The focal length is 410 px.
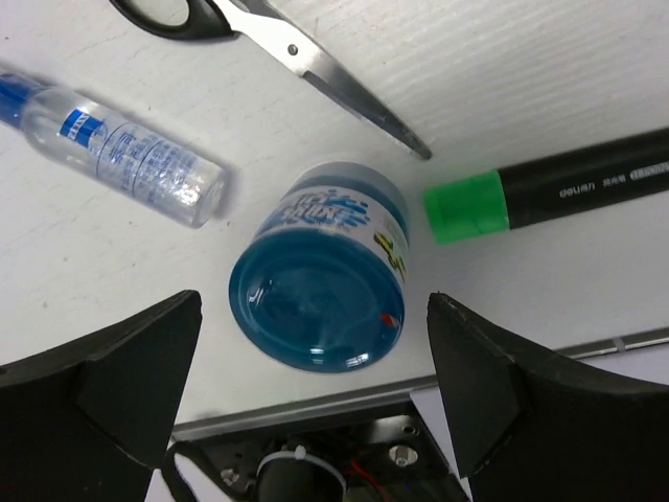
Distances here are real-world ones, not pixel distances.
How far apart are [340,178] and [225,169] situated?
0.214ft

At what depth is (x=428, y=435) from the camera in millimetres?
266

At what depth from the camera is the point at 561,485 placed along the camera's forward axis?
0.221 feet

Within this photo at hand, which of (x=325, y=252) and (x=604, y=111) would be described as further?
(x=604, y=111)

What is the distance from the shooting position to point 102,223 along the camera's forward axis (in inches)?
9.38

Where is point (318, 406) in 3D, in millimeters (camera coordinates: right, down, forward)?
(-6, 104, 280)

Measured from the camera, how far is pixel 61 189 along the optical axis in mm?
231

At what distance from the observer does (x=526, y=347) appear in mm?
92

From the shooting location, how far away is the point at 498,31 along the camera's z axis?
0.494 feet

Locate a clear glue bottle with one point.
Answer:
(125, 156)

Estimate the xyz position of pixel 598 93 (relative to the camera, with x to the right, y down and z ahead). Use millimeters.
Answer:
(103, -61, 154)

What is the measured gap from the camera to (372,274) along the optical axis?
134 millimetres

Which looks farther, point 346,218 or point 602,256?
point 602,256

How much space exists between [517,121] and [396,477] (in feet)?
0.82

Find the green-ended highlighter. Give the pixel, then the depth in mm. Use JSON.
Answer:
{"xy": [544, 191], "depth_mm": 162}

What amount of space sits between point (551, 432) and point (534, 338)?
169 millimetres

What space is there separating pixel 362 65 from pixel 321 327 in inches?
4.18

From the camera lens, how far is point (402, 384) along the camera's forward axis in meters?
0.26

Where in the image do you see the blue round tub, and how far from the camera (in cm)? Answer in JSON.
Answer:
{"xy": [319, 272], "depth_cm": 13.8}

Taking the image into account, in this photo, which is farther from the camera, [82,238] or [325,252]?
[82,238]
